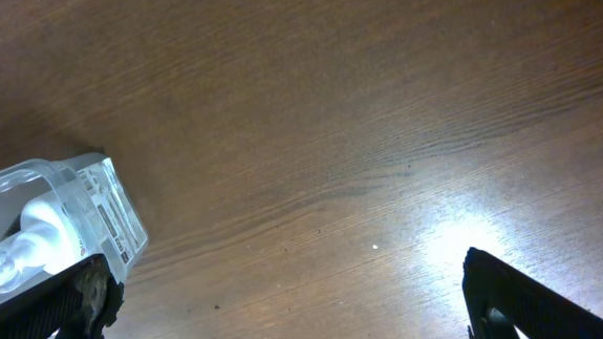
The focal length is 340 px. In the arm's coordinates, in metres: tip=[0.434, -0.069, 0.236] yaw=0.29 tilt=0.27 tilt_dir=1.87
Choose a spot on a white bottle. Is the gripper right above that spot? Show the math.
White bottle: pixel (44, 249)
Where the gripper would land: (276, 144)
Offset right in the picture ≈ -0.168 m
Offset up in the picture ≈ -0.062 m
Picture right, in the arm's axes = (cos(yaw), sin(yaw)) = (cos(0.29), sin(0.29)) = (0.958, 0.286)
Picture up, in the arm's axes = (-sin(yaw), cos(yaw)) = (-0.286, 0.958)
Move = offset right × picture right + offset up × picture up = -0.168 × (0.958, 0.286) + (-0.062) × (-0.286, 0.958) = (-0.143, -0.107) m
New position = tip + move = (0.434, -0.069) + (-0.143, -0.107) = (0.291, -0.176) m
Length of the move = √((-0.143)² + (-0.107)²) = 0.179 m
Lined up (within 0.02 m)? 0.179 ≥ 0.02, so no
